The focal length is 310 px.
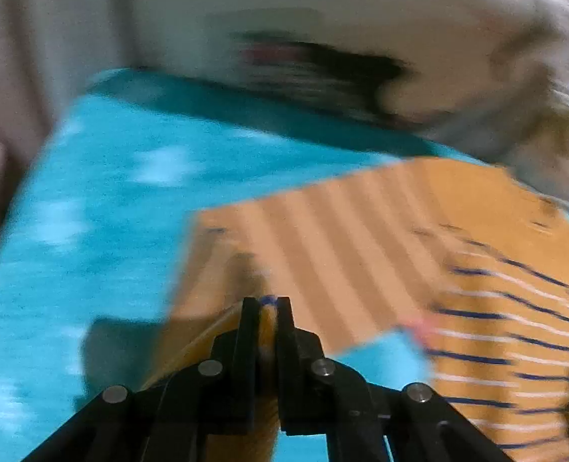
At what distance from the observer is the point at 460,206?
284 mm

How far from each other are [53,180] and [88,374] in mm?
171

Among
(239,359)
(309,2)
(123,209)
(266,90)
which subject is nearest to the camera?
(239,359)

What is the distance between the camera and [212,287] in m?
0.210

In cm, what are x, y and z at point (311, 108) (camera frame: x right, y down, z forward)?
(2.8, -12.5, 29.8)

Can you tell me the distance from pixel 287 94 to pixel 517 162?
0.353 meters

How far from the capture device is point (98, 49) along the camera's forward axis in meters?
0.236

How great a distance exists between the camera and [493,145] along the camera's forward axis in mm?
378

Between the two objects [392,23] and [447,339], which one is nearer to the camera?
[392,23]

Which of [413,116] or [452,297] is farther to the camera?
[413,116]

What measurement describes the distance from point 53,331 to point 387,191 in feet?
1.019

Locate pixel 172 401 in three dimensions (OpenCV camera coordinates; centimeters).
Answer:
(-2.6, 4.0, 6.1)

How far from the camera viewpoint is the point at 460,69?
0.199 metres

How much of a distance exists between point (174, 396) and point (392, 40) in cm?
23.6

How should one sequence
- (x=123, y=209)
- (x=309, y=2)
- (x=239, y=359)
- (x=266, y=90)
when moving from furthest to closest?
(x=266, y=90) → (x=123, y=209) → (x=309, y=2) → (x=239, y=359)

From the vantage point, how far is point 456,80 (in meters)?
0.218

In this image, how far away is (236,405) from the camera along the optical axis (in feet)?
0.216

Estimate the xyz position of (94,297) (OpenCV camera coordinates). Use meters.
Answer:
(-0.138, 0.049, 0.191)

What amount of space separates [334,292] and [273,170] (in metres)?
0.117

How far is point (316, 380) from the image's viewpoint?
0.072m

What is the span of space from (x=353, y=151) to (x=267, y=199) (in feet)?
0.355

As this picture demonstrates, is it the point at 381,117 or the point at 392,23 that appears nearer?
the point at 392,23

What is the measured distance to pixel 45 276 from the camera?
0.185 metres
